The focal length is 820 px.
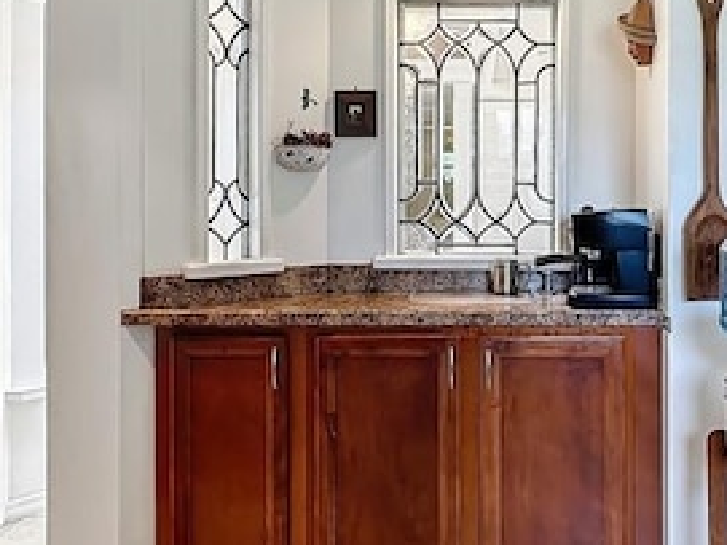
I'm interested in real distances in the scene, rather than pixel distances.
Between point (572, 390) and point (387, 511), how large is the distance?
2.17 feet

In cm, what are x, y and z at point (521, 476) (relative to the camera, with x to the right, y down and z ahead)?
(48, 60, 247)

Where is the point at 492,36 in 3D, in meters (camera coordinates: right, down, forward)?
(0.48, -0.86, 2.88)

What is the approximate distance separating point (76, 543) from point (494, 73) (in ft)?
6.60

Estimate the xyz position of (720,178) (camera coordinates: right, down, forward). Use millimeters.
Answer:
(1027, -269, 2221)

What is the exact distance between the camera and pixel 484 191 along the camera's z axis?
2947 millimetres

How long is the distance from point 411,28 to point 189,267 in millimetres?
1144

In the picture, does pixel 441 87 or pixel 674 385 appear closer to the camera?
pixel 674 385

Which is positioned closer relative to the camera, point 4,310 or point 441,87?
point 441,87

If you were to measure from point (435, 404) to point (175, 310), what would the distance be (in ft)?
2.70

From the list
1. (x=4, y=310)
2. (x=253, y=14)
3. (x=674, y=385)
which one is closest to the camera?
(x=674, y=385)

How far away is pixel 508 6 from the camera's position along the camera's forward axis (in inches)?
112

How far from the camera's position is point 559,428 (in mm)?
2439

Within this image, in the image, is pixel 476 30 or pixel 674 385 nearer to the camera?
pixel 674 385

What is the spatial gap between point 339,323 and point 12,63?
212cm

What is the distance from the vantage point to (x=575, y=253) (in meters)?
2.72

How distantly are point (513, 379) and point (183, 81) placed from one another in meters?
1.38

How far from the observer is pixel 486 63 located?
9.50 feet

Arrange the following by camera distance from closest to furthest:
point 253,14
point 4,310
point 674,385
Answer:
point 674,385 < point 253,14 < point 4,310

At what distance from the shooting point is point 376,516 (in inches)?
100

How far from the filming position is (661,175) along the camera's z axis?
2346 mm

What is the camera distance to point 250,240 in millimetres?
2891

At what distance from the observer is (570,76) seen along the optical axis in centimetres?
281
